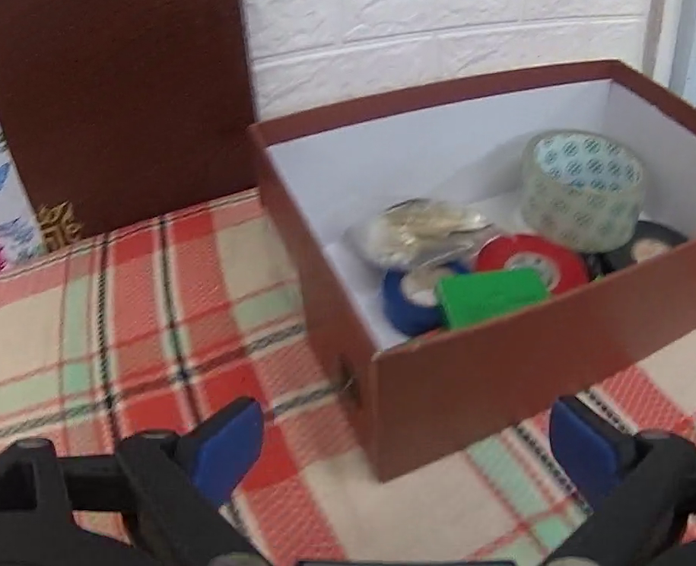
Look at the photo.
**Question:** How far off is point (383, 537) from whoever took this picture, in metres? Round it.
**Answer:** 0.24 metres

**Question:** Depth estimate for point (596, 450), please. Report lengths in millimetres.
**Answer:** 107 millimetres

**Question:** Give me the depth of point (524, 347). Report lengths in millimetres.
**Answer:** 220 millimetres

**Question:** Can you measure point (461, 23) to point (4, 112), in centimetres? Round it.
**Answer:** 40 centimetres

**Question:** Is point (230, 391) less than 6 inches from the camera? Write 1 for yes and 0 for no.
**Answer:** 0

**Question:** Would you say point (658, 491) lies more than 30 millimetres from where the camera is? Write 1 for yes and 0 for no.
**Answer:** 1

